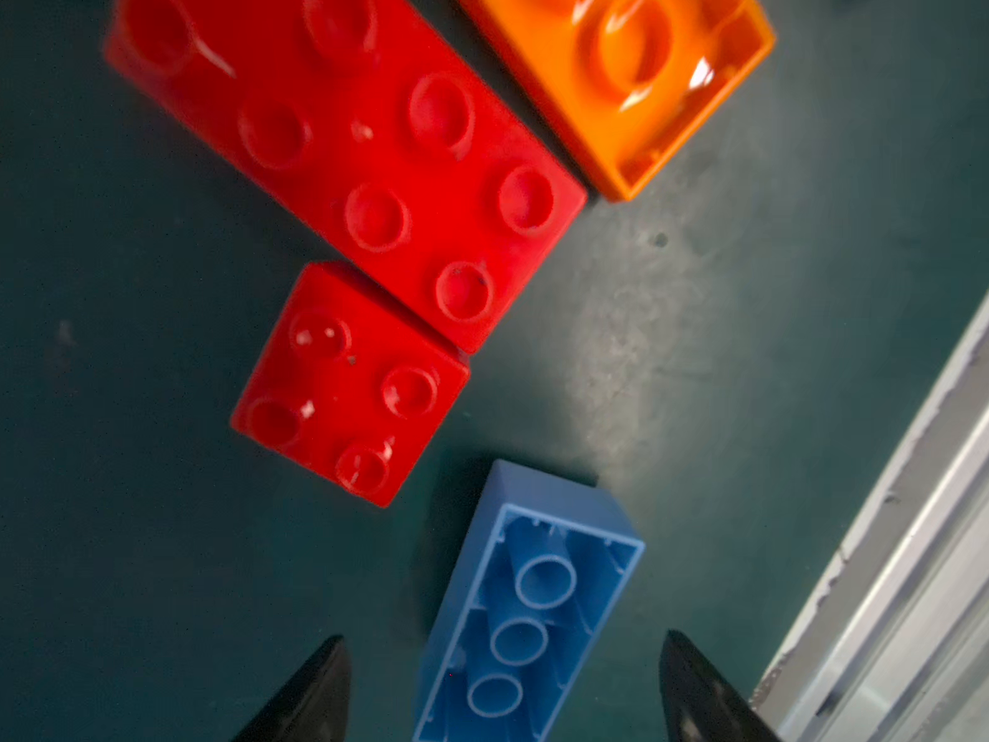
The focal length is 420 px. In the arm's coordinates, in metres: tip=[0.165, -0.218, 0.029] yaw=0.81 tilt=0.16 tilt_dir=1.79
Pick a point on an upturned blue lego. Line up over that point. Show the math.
Upturned blue lego: pixel (530, 601)
Where the gripper would land: (505, 633)
Offset right in the picture ≈ 0.005 m
Offset up in the picture ≈ 0.010 m
Picture right, in the arm's axes = (cos(yaw), sin(yaw)) = (cos(0.81), sin(0.81)) = (0.689, 0.724)
Picture up, in the arm's axes = (-sin(yaw), cos(yaw)) = (-0.724, 0.689)
Move = offset right × picture right + offset up × picture up = 0.005 × (0.689, 0.724) + 0.010 × (-0.724, 0.689) = (-0.004, 0.011) m
Goal = tip + move = (0.165, -0.218) + (-0.004, 0.011) = (0.161, -0.207) m
Length of the move = √((-0.004)² + 0.011²) = 0.012 m
Lined up before the move (within 0.02 m)? 0.012 < 0.02, so yes
